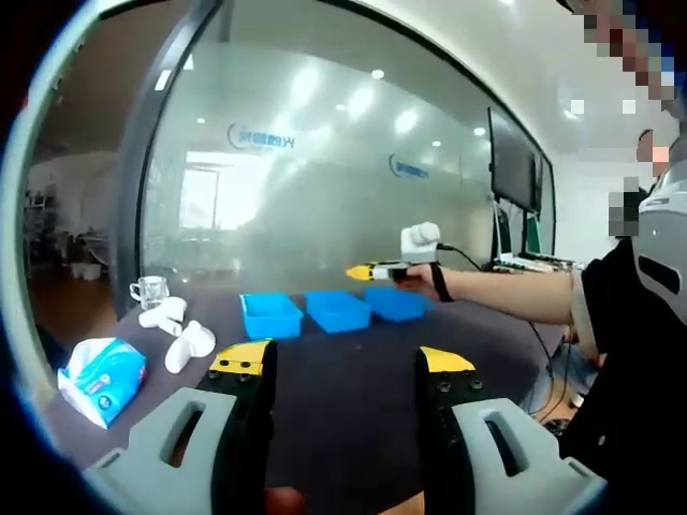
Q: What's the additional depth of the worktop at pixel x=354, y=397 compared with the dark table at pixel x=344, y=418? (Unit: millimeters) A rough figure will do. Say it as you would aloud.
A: forty-four millimetres
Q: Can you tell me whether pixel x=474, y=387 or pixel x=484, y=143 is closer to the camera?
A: pixel x=474, y=387
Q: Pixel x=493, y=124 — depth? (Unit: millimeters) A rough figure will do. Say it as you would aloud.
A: six hundred sixty-one millimetres
